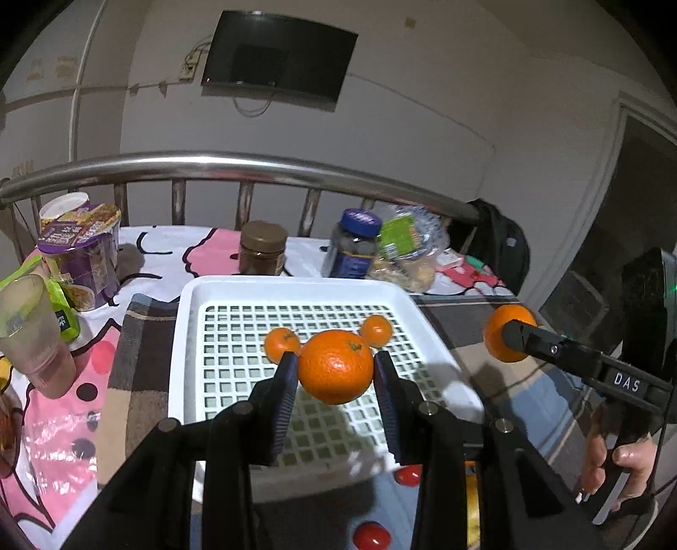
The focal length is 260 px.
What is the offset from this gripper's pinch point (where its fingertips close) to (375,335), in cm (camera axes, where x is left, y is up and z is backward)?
(-4.9, -1.8, -17.6)

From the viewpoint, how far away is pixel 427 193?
613mm

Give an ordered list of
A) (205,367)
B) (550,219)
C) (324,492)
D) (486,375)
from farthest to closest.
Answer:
(550,219)
(486,375)
(205,367)
(324,492)

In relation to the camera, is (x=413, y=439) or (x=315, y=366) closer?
(x=413, y=439)

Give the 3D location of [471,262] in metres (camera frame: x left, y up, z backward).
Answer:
(-0.413, 0.086, -0.703)

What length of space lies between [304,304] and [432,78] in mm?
1815

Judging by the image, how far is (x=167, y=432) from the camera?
0.06 meters

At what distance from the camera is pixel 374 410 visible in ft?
0.82

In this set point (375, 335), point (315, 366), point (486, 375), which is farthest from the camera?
point (486, 375)

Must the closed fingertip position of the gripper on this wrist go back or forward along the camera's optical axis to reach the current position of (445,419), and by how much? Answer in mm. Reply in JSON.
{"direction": "back", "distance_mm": 59}

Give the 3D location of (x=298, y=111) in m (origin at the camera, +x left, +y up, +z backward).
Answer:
(0.204, 1.027, -1.218)

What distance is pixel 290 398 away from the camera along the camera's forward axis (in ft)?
0.33

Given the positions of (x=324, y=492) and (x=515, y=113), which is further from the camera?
(x=515, y=113)

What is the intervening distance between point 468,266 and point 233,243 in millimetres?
616

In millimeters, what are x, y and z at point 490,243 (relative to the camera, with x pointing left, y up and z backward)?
(-494, 153, -712)

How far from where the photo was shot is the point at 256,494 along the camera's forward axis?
0.14 metres

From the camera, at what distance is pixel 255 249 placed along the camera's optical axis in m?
0.35

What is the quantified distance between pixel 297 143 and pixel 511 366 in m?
1.50

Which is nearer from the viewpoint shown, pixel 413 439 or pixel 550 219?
pixel 413 439

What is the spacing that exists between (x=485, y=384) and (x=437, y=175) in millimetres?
1827

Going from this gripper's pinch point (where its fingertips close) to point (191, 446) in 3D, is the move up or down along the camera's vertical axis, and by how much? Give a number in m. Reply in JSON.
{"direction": "down", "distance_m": 0.017}

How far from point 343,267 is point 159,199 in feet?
4.79

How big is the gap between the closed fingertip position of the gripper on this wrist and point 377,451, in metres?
0.15

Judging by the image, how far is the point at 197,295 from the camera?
28.5 cm

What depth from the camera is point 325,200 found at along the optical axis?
1.59 meters

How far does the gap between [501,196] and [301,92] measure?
67.00 inches

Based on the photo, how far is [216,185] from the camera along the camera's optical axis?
132.6cm
